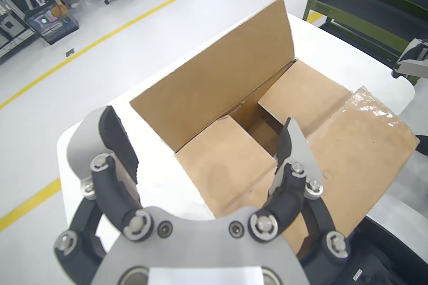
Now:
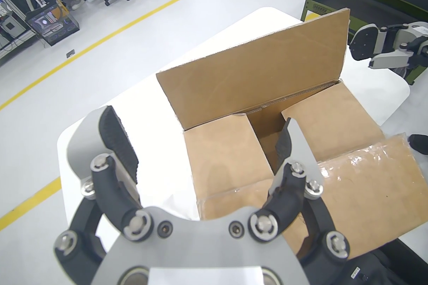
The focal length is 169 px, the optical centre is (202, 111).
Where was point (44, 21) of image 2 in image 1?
[43, 20]
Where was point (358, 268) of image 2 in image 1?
[360, 270]
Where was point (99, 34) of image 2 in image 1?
[98, 33]
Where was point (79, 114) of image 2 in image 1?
[79, 113]
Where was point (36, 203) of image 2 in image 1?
[36, 204]
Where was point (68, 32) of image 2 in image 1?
[67, 31]
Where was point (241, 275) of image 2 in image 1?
on the gripper
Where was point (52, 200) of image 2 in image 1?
[52, 200]
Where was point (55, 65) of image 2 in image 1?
[54, 65]
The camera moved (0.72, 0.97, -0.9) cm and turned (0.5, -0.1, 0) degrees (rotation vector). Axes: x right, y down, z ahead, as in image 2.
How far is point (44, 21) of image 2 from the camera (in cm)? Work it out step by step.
In image 1: (43, 20)
Lens distortion: too large to triangulate
Depth by eye ≈ 216.9 cm
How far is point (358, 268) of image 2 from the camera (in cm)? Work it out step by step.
In image 1: (360, 270)
Lens distortion: too large to triangulate
Depth by eye ≈ 49.6 cm
